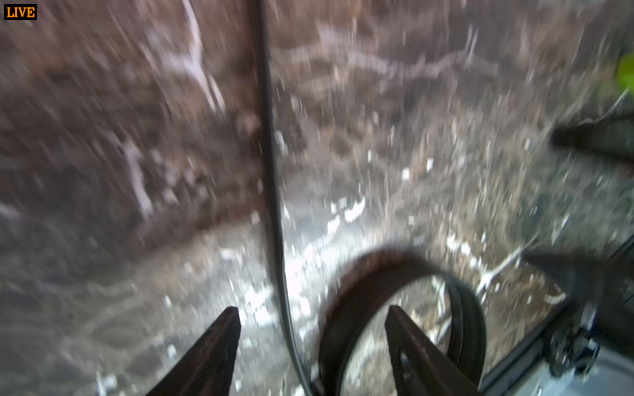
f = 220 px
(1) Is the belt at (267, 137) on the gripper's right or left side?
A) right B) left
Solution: B)
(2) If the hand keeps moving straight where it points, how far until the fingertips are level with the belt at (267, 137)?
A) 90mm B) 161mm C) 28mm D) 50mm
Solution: A)
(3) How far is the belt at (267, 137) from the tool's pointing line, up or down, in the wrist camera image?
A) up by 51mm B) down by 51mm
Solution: A)
